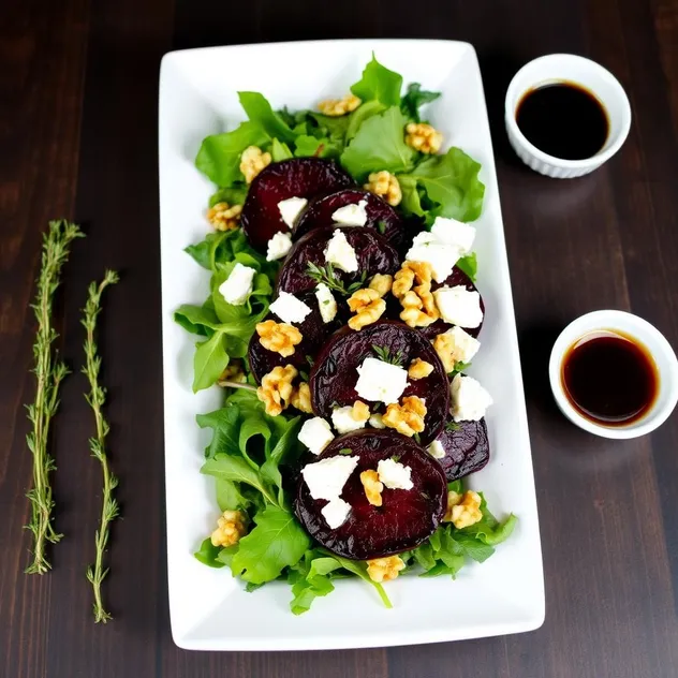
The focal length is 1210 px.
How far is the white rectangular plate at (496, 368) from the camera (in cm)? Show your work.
Edge pixels: (336, 41), (359, 648)
Actual size ≈ 34.4 cm
Size in pixels = √((359 - 336)² + (648 - 41)²) = 607 px
Depth = focal length × actual size / size in pixels = 1210 × 34.4 / 607 = 68.6 cm
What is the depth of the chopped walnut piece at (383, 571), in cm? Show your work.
Edge pixels: (367, 572), (405, 565)
Actual size ≈ 2.1 cm
Size in pixels = √((405 - 367)² + (572 - 565)²) = 39 px
Depth = focal length × actual size / size in pixels = 1210 × 2.1 / 39 = 65.2 cm
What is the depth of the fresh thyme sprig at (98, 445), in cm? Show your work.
Edge pixels: (100, 280), (100, 622)
Actual size ≈ 21.1 cm
Size in pixels = 622 - 280 = 342 px
Depth = focal length × actual size / size in pixels = 1210 × 21.1 / 342 = 74.7 cm
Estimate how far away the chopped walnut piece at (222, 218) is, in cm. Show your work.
Edge pixels: (206, 216), (240, 216)
Actual size ≈ 2.0 cm
Size in pixels = 240 - 206 = 34 px
Depth = focal length × actual size / size in pixels = 1210 × 2.0 / 34 = 71.2 cm
